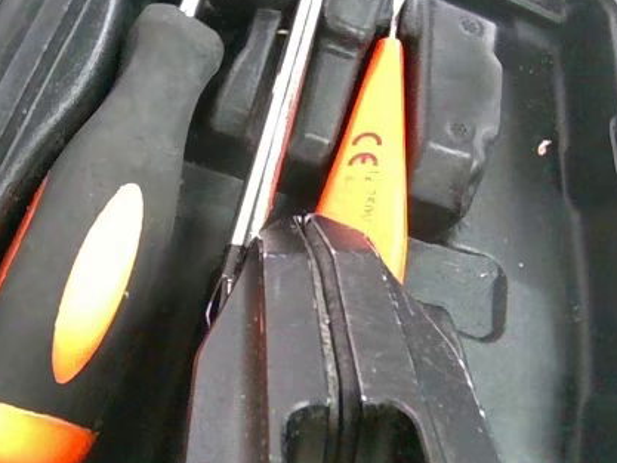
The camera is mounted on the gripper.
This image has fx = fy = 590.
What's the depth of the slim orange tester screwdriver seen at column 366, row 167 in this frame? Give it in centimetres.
About 11.1 cm from the camera.
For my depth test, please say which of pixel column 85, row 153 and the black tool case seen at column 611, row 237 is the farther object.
The black tool case seen at column 611, row 237.
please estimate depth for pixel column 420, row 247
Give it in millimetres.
Somewhere near 128 mm.
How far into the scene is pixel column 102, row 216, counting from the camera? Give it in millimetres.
The depth is 85 mm.
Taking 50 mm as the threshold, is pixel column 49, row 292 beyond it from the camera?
yes
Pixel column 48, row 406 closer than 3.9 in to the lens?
yes
